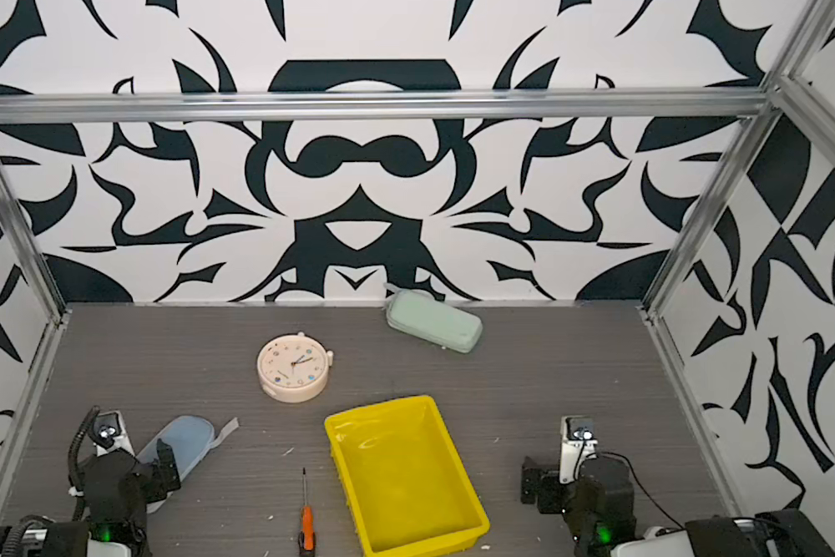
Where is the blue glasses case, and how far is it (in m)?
(190, 438), 1.018 m
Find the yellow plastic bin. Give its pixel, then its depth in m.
(412, 496), 0.987 m
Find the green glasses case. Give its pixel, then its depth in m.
(416, 314), 1.193 m
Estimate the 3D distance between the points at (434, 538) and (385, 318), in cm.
47.4
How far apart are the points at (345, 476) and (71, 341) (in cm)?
63.5
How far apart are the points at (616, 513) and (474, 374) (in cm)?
44.6
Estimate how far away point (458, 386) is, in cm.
112.9
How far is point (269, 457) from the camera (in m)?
1.03
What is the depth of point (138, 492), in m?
0.77
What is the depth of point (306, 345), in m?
1.14
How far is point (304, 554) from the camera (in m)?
0.90
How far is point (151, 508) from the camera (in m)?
0.94
